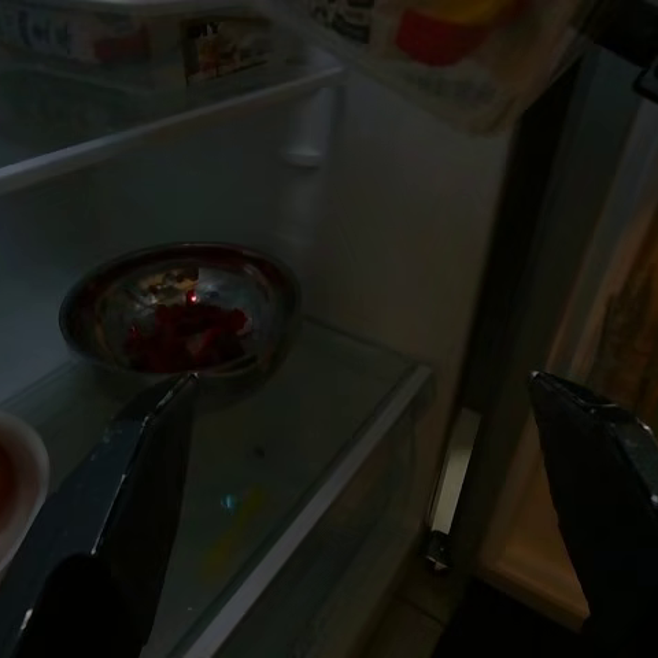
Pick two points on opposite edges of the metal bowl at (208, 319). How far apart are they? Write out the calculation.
Real size ≈ 16.6 cm
Edges: (77, 284), (290, 341)
Apparent size = sqrt((290 - 77)^2 + (341 - 284)^2) = 220 px
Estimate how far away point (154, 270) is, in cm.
45.4
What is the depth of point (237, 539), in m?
0.348
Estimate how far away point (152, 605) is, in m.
0.076
